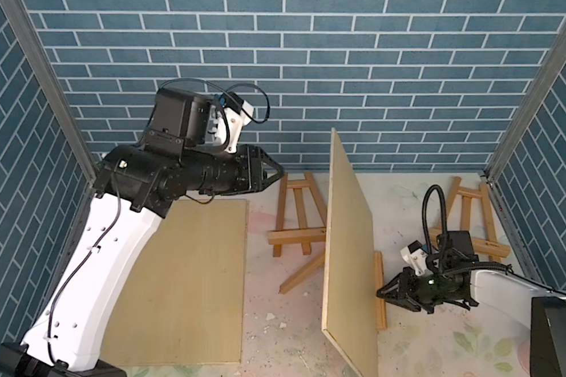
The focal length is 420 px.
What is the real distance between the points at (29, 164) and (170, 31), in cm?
44.3
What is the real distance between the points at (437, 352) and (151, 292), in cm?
65.0
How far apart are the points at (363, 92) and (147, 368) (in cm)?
81.4
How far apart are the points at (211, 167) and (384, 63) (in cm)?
63.2
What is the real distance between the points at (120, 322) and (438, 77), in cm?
94.4
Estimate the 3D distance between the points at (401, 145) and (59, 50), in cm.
90.7
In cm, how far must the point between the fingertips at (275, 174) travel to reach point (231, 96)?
14.2
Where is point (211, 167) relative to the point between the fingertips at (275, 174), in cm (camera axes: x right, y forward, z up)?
-8.5, -11.6, -0.1
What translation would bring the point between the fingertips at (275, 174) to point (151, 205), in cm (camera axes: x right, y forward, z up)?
-13.4, -21.8, -5.2
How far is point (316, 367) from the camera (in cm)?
87.9
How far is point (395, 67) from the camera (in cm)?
100.7
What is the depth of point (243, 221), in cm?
110.7
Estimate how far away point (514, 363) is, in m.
0.890
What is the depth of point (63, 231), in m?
1.115
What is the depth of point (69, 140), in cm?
114.4
